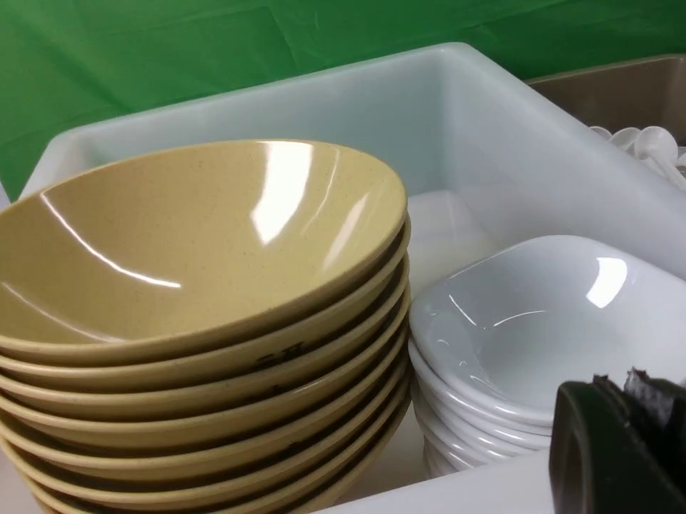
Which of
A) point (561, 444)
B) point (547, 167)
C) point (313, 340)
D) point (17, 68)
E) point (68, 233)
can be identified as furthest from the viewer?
point (17, 68)

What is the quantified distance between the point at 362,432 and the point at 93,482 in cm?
11.3

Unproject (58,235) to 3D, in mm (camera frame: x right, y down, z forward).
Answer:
(-160, -12, 372)

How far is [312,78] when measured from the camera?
62.6cm

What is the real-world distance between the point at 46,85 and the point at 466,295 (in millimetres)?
504

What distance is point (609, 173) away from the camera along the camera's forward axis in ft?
1.238

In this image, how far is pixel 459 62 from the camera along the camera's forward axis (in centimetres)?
60.7

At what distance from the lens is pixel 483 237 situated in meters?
0.606

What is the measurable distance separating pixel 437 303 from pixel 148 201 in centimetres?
19.8

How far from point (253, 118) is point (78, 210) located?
27.4cm

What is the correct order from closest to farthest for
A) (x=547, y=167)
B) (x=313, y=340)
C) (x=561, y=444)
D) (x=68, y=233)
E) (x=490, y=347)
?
(x=561, y=444)
(x=313, y=340)
(x=490, y=347)
(x=68, y=233)
(x=547, y=167)

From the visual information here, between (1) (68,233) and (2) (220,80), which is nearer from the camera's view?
(1) (68,233)

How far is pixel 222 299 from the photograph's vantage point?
1.268 feet

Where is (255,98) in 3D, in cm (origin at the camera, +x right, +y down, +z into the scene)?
(-8.3, -15.1, 62.2)

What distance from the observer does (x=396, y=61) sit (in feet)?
2.057

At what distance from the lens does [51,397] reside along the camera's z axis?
0.810 ft

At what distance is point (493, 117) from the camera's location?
0.542m

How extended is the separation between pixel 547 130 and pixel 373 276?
23.8 cm

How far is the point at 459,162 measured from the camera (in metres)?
0.655

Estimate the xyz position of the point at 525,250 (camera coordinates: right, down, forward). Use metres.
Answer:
(0.100, -0.004, 0.349)

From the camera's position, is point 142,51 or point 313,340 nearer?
point 313,340

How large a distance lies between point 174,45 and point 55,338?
0.396 metres

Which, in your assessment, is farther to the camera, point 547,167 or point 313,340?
point 547,167
